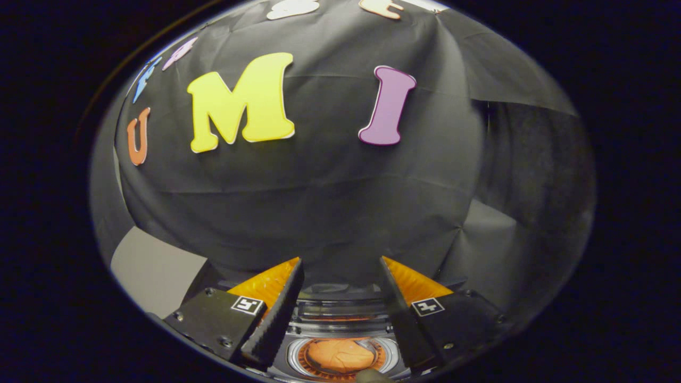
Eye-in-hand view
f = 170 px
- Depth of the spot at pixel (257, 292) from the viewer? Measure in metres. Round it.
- Roughly 0.08 m.
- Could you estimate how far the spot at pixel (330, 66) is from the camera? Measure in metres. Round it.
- Roughly 0.33 m.
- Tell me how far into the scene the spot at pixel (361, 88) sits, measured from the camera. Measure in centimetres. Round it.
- Roughly 38 cm.
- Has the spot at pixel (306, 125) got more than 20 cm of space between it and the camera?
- Yes.
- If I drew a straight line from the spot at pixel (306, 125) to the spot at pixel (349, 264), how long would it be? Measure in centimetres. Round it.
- Roughly 65 cm.
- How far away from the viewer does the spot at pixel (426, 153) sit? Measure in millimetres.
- Roughly 482 mm.
